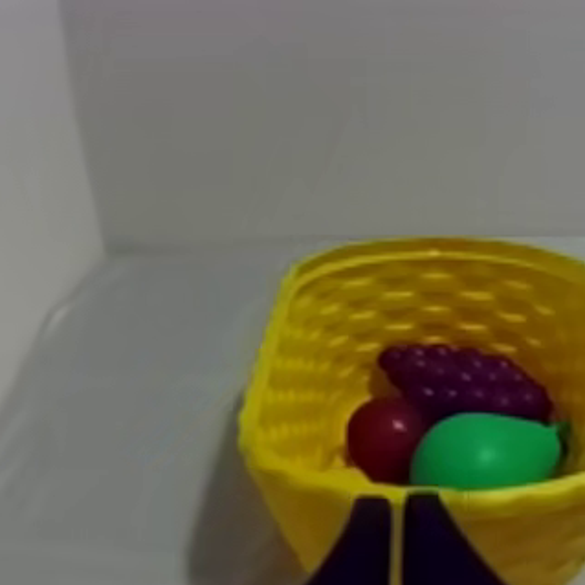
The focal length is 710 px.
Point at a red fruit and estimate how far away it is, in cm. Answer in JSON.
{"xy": [384, 439], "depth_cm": 39.2}
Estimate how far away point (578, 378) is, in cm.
39.6
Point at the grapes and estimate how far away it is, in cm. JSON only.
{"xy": [464, 380], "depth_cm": 41.8}
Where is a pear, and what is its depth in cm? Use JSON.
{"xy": [488, 450], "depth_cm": 34.6}
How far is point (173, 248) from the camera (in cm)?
72.6
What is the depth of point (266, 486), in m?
0.280
